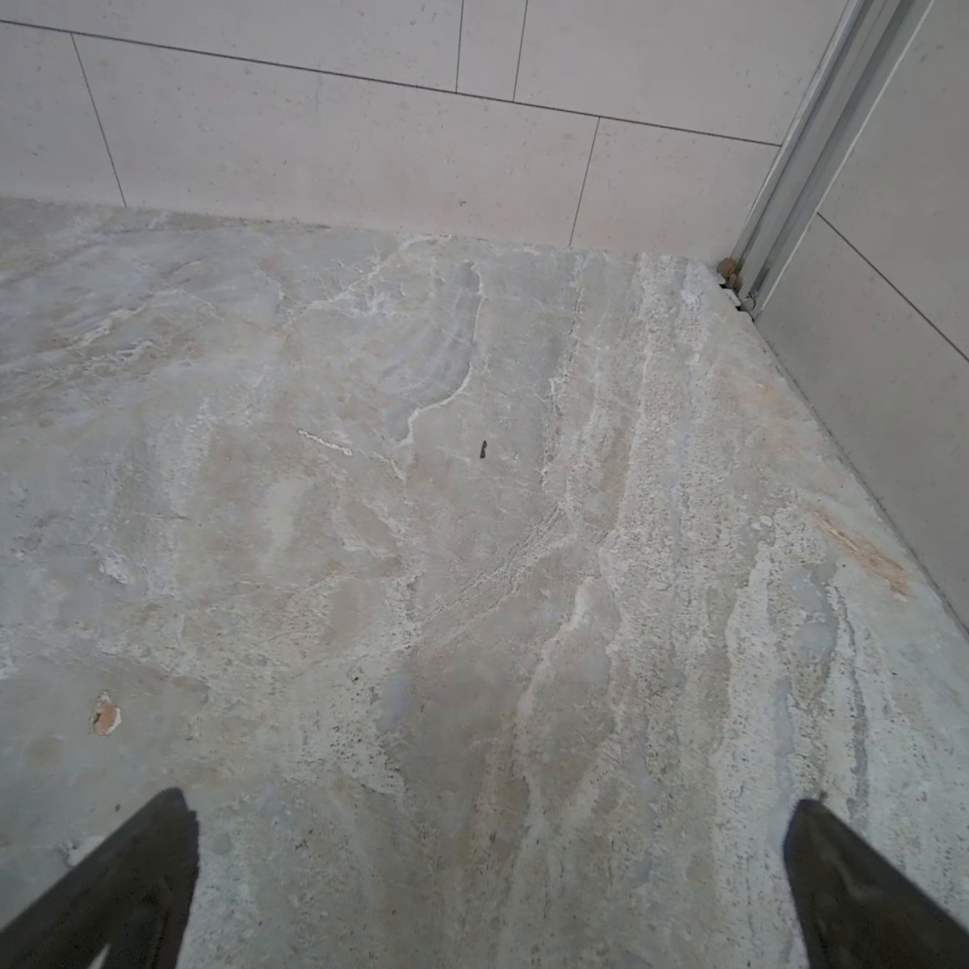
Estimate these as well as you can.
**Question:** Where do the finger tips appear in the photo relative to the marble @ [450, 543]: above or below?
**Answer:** below

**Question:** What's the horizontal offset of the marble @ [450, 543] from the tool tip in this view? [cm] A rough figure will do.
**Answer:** left 2 centimeters

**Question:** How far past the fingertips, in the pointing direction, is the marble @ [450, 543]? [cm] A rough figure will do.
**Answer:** around 13 centimeters

